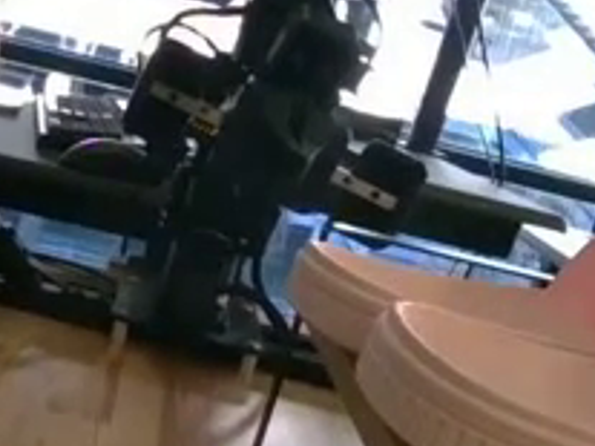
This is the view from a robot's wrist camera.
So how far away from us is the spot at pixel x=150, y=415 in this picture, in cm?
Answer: 62 cm.
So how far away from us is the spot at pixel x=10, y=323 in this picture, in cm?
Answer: 71 cm.
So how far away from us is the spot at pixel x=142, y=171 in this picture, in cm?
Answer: 106 cm.
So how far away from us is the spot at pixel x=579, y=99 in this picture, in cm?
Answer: 392 cm.
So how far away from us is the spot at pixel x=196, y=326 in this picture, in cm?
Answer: 76 cm.
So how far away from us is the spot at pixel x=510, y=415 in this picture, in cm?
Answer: 25 cm.
